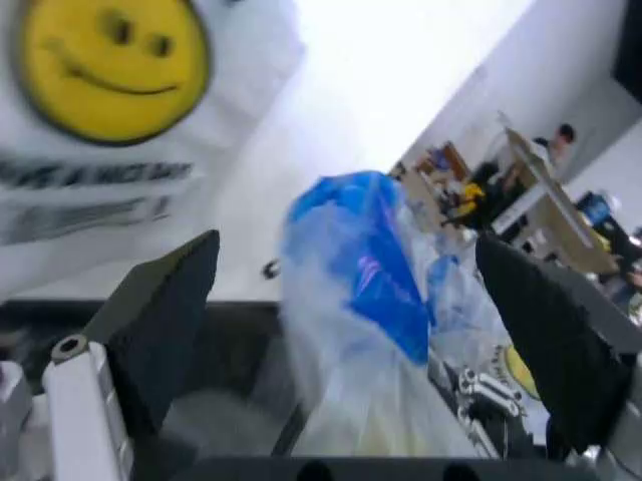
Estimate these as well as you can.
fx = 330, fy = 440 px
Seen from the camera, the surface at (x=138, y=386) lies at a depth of 0.076 metres.
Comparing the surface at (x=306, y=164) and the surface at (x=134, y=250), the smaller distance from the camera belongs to the surface at (x=134, y=250).
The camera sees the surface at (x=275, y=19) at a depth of 0.323 metres.
